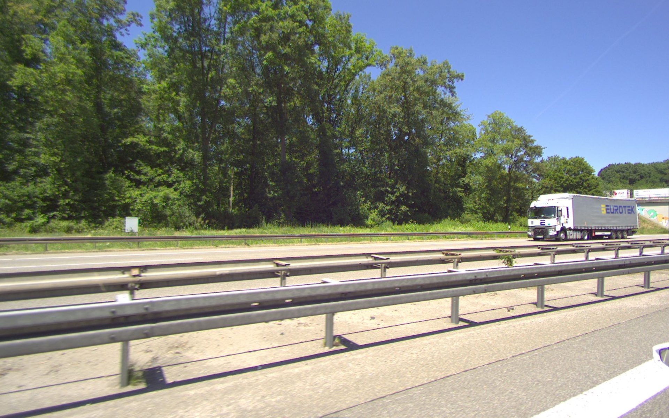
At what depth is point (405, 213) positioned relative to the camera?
4971 cm

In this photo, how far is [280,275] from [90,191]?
113 ft

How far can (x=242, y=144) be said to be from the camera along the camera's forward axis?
132 ft

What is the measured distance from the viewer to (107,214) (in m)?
31.1

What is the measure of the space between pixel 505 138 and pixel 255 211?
39.7m

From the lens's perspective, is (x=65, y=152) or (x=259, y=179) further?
(x=259, y=179)

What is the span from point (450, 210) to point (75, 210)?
49086 mm

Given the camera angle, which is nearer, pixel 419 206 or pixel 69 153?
pixel 69 153

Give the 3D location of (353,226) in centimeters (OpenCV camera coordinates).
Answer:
(174, 145, 3562)

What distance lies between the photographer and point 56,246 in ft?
63.9

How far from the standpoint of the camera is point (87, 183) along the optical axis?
103ft

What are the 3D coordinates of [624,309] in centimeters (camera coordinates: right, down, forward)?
(467, 153, 557)

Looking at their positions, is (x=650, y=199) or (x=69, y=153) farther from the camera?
(x=650, y=199)

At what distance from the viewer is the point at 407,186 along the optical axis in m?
46.2

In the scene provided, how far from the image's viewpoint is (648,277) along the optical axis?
850cm

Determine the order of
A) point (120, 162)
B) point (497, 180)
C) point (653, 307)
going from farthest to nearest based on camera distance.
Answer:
point (497, 180)
point (120, 162)
point (653, 307)

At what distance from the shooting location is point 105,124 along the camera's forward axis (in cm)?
3699

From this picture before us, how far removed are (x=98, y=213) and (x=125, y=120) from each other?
38.4 feet

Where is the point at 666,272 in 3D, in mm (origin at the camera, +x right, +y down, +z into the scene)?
(9074, 1612, 9442)

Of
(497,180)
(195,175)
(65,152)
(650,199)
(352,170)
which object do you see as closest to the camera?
(65,152)

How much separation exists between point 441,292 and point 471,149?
55658 millimetres

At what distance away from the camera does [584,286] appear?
738 cm

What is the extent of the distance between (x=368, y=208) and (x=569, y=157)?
53.3m
